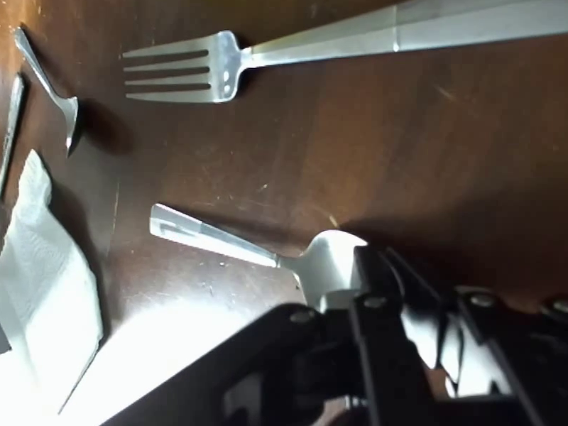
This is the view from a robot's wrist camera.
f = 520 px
Of the two, the white napkin @ (x=51, y=275) and the fork @ (x=327, y=49), which is closest to the camera?

fork

Between the spot at (x=556, y=115) and the spoon @ (x=221, y=241), what's closest to the camera?

spot at (x=556, y=115)

how far away is the white napkin @ (x=51, y=275) from the spoon @ (x=221, y=241)
(Unit: centimetres) Number only.

20.4

depth from camera for the spot at (x=551, y=198)
(Unit: centimetres) Number only.

13.7

the depth at the spot at (x=99, y=242) in centimetres? Number only.

32.6

